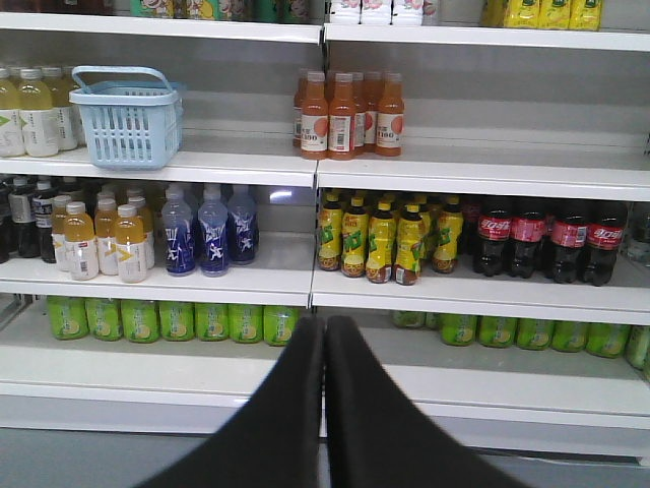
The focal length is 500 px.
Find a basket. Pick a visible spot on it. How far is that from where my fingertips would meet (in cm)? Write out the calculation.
Where the fingertips would meet: at (323, 355), depth ≈ 12.0 cm
Basket: at (132, 119), depth ≈ 100.7 cm
Ahead = object depth − fingertip depth = 100.7 − 12.0 = 88.7 cm
Right of the fingertips ≈ -37.9 cm
Down from the fingertips ≈ -25.0 cm
Total distance = √(ahead² + right² + down²) = √(88.7² + (-37.9)² + (-25.0)²) = 99.6 cm
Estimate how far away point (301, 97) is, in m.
1.275
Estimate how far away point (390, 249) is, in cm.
122.6
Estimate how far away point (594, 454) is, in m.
1.294
